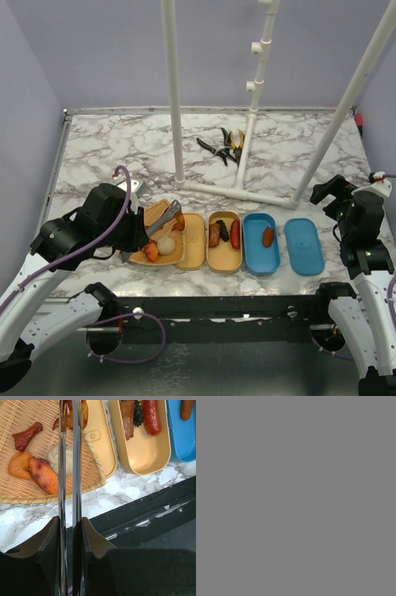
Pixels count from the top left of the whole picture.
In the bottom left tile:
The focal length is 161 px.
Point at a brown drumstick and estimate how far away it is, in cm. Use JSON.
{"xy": [27, 436], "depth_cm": 27.9}
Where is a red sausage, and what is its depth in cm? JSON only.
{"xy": [150, 416], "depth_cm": 32.5}
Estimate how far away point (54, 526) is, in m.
0.116
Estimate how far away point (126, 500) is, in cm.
38.6
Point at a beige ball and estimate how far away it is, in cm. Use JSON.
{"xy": [55, 457], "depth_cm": 28.0}
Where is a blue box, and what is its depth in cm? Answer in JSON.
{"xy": [191, 436], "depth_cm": 38.5}
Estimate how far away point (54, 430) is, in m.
0.299
